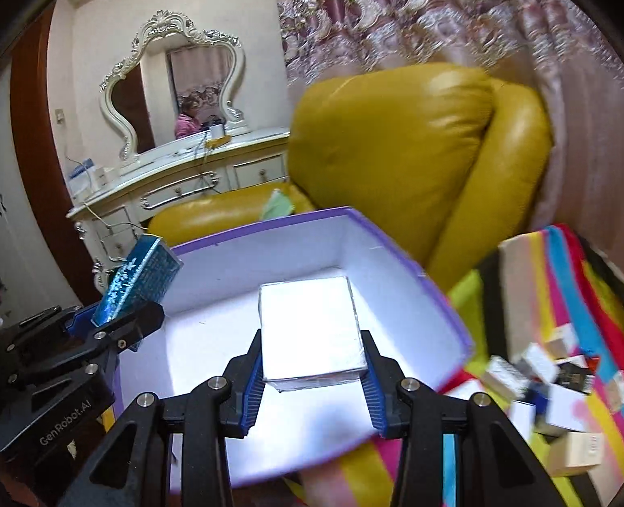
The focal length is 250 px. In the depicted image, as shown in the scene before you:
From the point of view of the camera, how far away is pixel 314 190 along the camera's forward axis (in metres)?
0.591

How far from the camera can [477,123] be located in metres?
0.266

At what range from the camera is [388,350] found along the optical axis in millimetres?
271

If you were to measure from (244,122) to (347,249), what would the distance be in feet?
3.685

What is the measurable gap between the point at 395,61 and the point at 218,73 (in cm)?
320.4

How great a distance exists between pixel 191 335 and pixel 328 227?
22.0 cm

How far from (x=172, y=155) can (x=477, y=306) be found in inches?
45.77

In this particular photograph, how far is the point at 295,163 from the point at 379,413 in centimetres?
69.0

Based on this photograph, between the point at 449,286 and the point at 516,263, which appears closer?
the point at 516,263

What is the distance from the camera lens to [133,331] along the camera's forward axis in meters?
0.087

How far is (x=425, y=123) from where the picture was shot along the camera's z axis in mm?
296

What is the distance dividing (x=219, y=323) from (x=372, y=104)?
1.345ft

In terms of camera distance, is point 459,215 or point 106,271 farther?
point 106,271

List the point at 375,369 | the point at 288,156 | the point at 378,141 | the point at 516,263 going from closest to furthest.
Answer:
the point at 375,369
the point at 516,263
the point at 378,141
the point at 288,156

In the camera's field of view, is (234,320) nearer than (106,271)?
Yes

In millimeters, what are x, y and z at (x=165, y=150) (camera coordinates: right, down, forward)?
(-688, -501, 969)

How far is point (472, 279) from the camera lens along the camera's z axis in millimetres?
236

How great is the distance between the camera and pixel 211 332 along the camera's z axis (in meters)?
0.283

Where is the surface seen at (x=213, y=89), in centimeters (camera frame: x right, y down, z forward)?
(-135.2, -229.2, 272.5)

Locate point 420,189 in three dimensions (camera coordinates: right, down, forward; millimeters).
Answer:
(152, -92, 322)

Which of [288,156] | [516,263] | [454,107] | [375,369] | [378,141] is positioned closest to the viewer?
[375,369]

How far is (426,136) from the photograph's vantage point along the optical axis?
299mm

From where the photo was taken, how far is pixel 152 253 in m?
0.123
